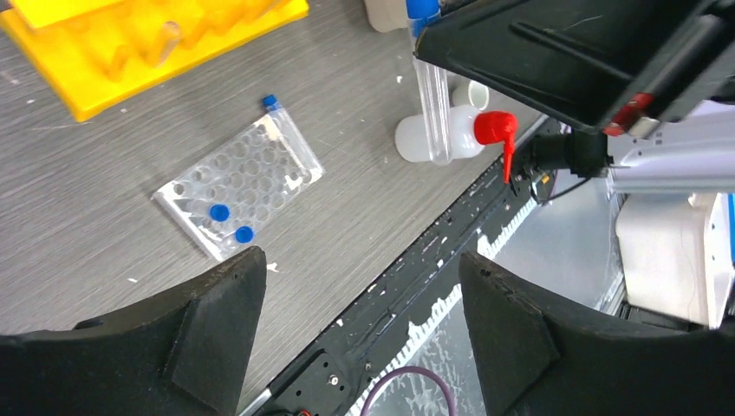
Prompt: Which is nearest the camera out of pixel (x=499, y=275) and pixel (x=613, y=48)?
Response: Pixel (x=499, y=275)

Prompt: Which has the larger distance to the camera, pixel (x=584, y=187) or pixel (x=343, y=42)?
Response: Pixel (x=584, y=187)

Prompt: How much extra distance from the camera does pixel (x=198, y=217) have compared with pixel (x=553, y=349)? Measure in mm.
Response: 256 millimetres

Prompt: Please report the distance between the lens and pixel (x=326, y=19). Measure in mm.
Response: 408 millimetres

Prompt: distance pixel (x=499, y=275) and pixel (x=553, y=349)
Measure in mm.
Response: 39 millimetres

